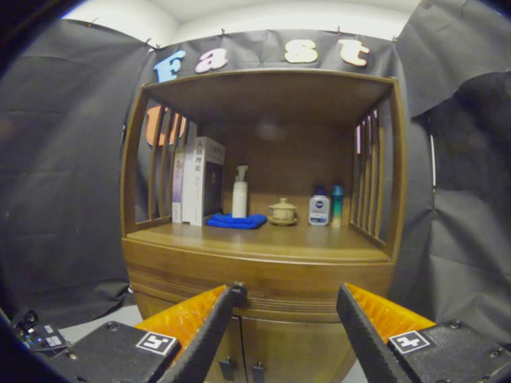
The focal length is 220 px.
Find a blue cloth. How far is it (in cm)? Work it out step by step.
Location: (222, 219)
Edges: (208, 221), (265, 221)
Size in pixels = 265 - 208 = 57 px
Actual size ≈ 17.6 cm
Depth = focal length · actual size / size in pixels = 220 · 17.6 / 57 = 67.9 cm
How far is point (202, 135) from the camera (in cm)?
74.4
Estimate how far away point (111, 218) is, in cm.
112.8
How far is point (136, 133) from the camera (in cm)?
40.0
